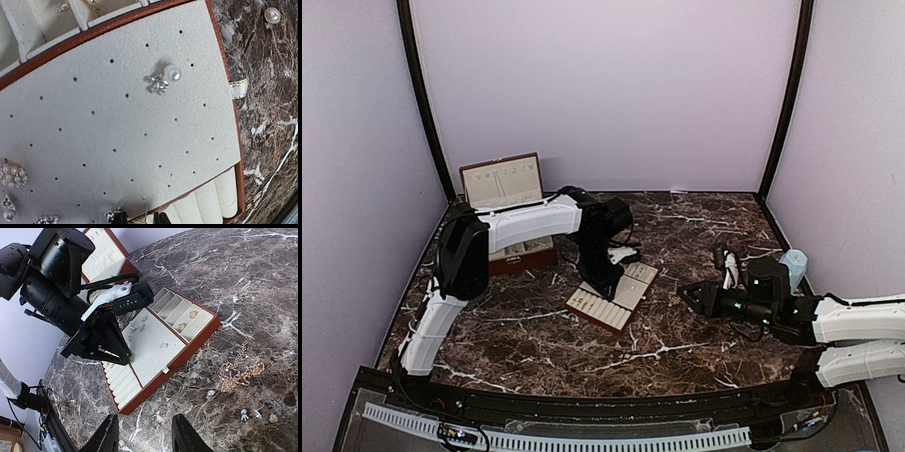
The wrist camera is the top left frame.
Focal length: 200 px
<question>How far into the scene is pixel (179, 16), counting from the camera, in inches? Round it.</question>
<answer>approx. 3 inches</answer>
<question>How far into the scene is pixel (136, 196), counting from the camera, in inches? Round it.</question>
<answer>approx. 4 inches</answer>
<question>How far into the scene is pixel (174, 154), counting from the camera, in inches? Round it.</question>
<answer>approx. 4 inches</answer>
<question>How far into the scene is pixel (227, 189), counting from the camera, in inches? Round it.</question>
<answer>approx. 5 inches</answer>
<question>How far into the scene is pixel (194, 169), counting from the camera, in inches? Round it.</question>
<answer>approx. 4 inches</answer>
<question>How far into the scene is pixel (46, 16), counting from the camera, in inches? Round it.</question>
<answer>approx. 3 inches</answer>
